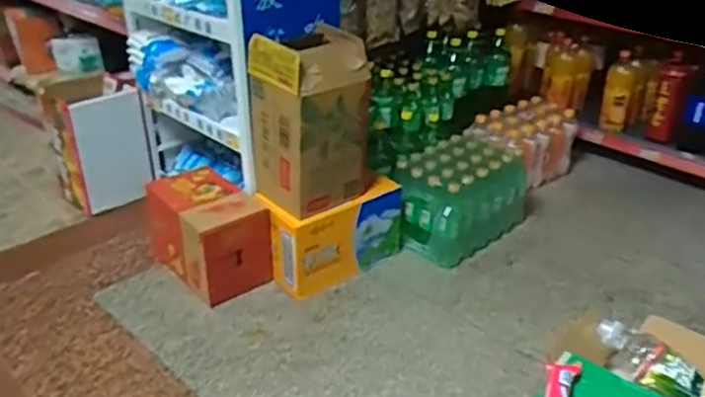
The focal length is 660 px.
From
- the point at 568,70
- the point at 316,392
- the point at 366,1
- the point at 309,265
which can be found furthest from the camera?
the point at 568,70

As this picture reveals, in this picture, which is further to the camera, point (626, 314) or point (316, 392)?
point (626, 314)

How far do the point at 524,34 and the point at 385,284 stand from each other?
1.233 meters

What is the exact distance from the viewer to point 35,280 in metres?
1.745

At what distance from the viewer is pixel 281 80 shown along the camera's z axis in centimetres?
141.6

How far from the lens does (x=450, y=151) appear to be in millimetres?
1871

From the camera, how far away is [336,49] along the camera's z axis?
148.9 centimetres

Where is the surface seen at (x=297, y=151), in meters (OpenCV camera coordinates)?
(-0.123, -0.105, 1.470)

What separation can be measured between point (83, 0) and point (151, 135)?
0.785m

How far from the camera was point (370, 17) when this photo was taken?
1891 millimetres

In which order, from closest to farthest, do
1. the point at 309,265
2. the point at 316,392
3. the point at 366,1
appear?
the point at 316,392 < the point at 309,265 < the point at 366,1

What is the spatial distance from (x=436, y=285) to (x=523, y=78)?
1131 mm

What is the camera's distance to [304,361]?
1453 mm

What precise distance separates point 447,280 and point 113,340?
0.820m

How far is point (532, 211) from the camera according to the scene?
194.2 cm

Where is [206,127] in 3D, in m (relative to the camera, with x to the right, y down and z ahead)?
(-0.403, -0.195, 1.811)

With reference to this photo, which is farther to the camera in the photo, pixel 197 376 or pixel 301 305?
pixel 301 305

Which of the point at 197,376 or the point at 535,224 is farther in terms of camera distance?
the point at 535,224

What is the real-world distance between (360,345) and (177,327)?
445mm

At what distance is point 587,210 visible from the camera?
1.939 m

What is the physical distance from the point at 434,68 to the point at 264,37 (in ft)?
2.770

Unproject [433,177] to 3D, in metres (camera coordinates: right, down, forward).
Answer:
(0.210, -0.055, 1.688)

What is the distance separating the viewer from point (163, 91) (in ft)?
6.208
